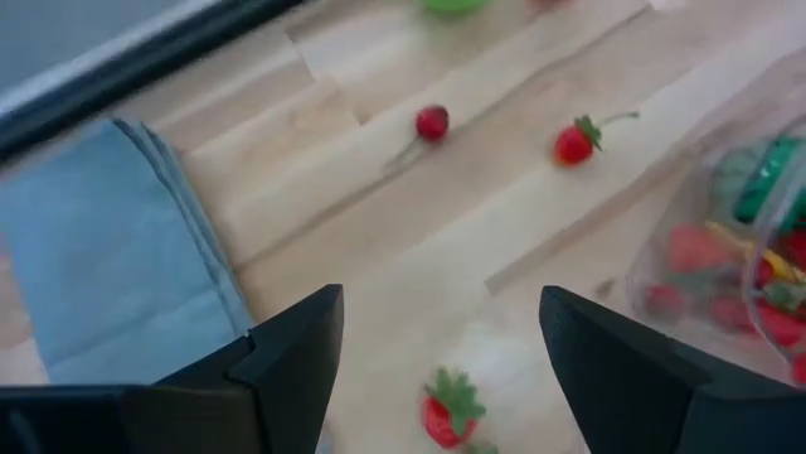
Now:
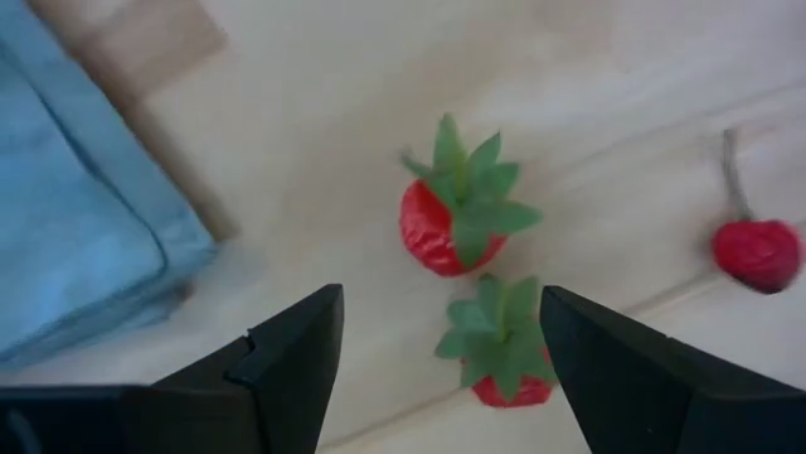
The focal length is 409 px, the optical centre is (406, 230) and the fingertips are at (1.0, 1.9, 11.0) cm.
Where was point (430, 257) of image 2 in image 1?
[441, 434]
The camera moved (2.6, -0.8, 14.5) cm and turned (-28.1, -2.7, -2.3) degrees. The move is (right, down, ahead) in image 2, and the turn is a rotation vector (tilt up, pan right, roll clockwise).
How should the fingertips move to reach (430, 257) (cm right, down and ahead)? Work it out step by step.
In image 1: (441, 434)
Lens distortion: small, but the shift is too small to rely on once the turn is undone
Depth by eye ≈ 10.9 cm
Right of the camera = (x - centre x) · depth / focal length = (430 - 406) · 10.9 / 409 = 0.6 cm
Down from the camera = (y - centre y) · depth / focal length = (257 - 230) · 10.9 / 409 = 0.7 cm
Offset = (right, down, depth) - fingertips = (0.6, 0.7, 10.9) - (1.0, 1.9, 11.0) = (-0.4, -1.2, -0.1) cm
Between the fingers? maybe
